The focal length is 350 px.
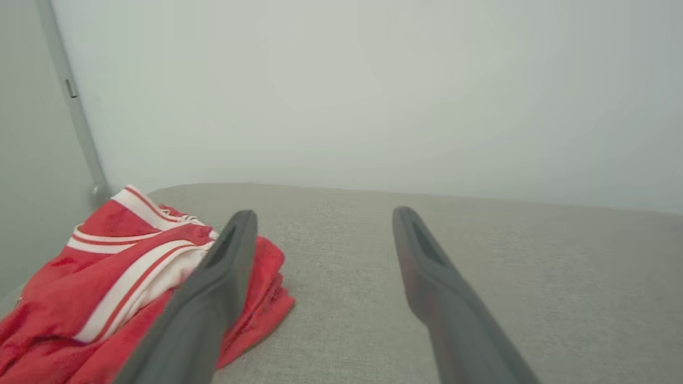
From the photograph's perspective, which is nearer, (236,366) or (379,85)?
(236,366)

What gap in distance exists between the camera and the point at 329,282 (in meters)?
0.308

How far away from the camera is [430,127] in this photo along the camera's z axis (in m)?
0.625

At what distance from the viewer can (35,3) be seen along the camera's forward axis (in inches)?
22.60

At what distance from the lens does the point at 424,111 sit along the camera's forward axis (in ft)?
2.016

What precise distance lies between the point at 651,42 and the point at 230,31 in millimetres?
695

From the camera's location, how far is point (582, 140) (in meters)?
0.602

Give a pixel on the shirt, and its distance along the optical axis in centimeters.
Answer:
(104, 289), 22.4 centimeters

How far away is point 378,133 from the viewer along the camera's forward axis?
0.641 metres

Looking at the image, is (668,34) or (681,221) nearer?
(681,221)

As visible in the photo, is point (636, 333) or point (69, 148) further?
point (69, 148)

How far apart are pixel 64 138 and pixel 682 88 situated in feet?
3.687

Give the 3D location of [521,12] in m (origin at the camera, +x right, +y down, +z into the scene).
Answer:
(0.283, -0.283, 0.533)

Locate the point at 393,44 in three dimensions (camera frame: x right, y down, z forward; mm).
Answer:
(87, -248, 575)

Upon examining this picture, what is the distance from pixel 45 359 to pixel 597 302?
1.301 feet

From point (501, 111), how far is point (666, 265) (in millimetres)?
343

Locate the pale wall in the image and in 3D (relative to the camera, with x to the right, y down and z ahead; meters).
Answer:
(419, 57), at (0.131, -0.227, 0.578)

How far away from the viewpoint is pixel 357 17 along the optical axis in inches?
22.22

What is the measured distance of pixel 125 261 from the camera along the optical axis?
24.3cm
